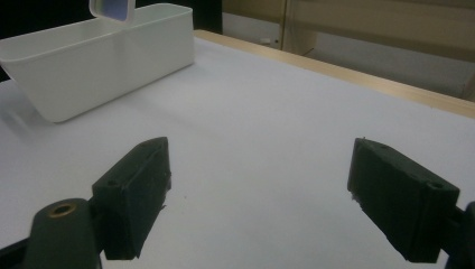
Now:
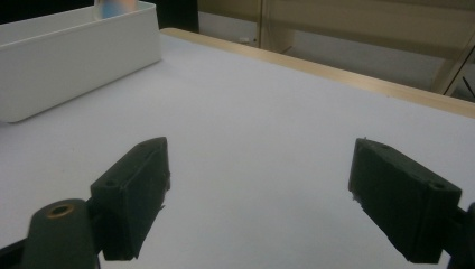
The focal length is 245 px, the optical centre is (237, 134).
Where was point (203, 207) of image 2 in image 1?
[243, 217]
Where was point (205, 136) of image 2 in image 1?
[241, 142]
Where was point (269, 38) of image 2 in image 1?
[291, 40]
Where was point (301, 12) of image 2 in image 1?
[326, 14]
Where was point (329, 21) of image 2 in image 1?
[355, 24]
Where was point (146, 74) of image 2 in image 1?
[179, 77]
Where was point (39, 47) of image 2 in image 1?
[84, 51]
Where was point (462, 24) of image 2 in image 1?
out of view
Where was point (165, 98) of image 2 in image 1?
[199, 102]
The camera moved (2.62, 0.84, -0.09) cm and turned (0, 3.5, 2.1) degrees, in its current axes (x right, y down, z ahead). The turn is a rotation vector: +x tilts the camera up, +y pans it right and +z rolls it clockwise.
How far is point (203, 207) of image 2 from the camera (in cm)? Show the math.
Match in image 1: (243, 217)
Lens distortion: small
Corrected for the turn = (243, 217) rotated by (0, -3.5, -2.1) degrees = (231, 217)
Shift in x = 231 - 203 = 28 px
Pixels from centre = 231 - 237 = -6 px
Depth = (focal length * move right - pixels from centre * move ahead) / shift = (245 * 2.62 - (-6) * (-0.09)) / 28 = (641.9 - 0.54) / 28 = 641.36 / 28 = 22.9 cm
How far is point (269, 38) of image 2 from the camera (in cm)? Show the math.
Match in image 1: (291, 40)
Lens distortion: small
Corrected for the turn = (291, 40) rotated by (0, -3.5, -2.1) degrees = (272, 39)
Shift in x = 272 - 269 = 3 px, too small to triangulate
Depth: about 182.1 cm
